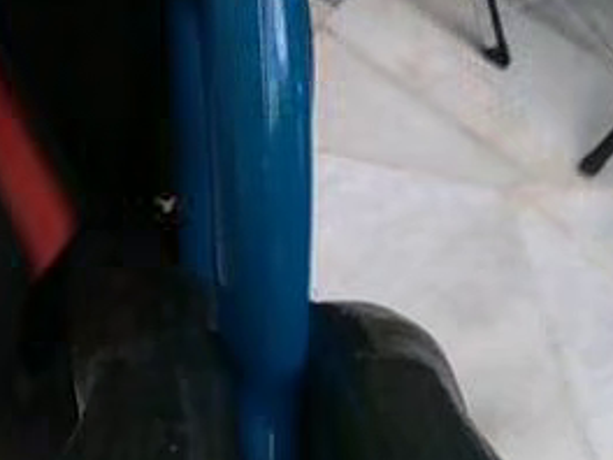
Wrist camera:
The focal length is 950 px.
**Say the depth of the spot at 407,435.**
roughly 7cm

**Is the spot at 505,305 nearer than 200cm to the camera or not?**
yes

**Report the depth value at the spot at 595,121.**
roughly 128cm

